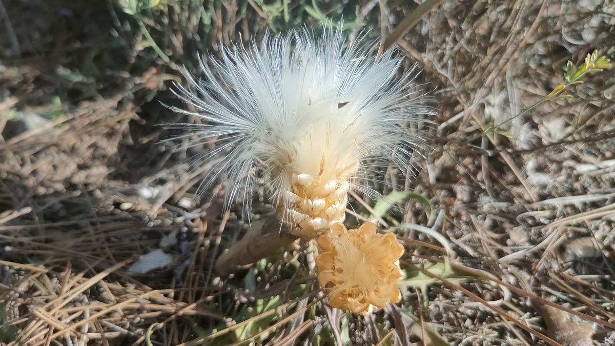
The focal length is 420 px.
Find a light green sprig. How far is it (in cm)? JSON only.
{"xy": [556, 91], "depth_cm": 12.1}
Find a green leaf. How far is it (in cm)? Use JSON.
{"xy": [396, 199], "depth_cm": 13.7}
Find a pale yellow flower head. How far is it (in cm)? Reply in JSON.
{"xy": [359, 268], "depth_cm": 9.8}
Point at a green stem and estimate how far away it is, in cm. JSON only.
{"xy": [156, 46], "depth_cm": 14.0}
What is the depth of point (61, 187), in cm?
15.3
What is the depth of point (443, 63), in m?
0.169
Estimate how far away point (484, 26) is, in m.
0.170
